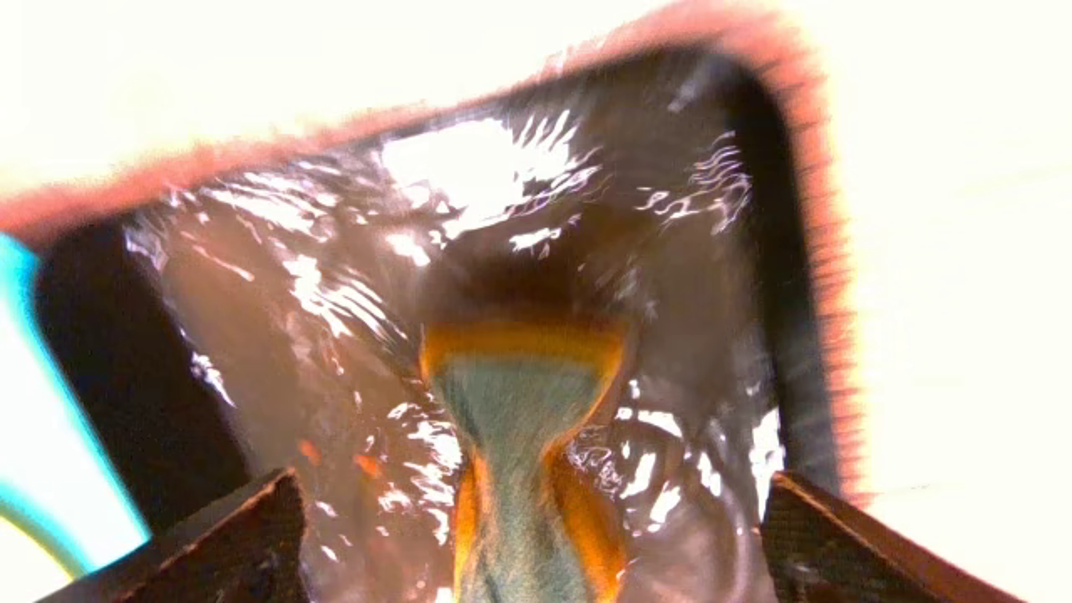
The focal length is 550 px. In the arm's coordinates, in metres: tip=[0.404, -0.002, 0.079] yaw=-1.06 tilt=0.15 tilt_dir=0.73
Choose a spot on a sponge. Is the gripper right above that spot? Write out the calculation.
Sponge: at (521, 402)
Spot straight below the gripper: (537, 385)
Offset right in the picture: about -0.004 m
Offset up in the picture: about -0.005 m
Picture right, in the arm's axes = (cos(yaw), sin(yaw)) = (cos(-1.06), sin(-1.06)) = (0.489, -0.872)
Picture up, in the arm's axes = (-sin(yaw), cos(yaw)) = (0.872, 0.489)
Move = offset right * picture right + offset up * picture up = -0.004 * (0.489, -0.872) + (-0.005) * (0.872, 0.489) = (-0.006, 0.001) m
New position = tip + move = (0.404, -0.002) + (-0.006, 0.001) = (0.398, -0.001) m
Distance to move = sqrt((-0.006)^2 + 0.001^2) = 0.006 m
Lined up (within 0.02 m)? 0.006 < 0.02, so yes
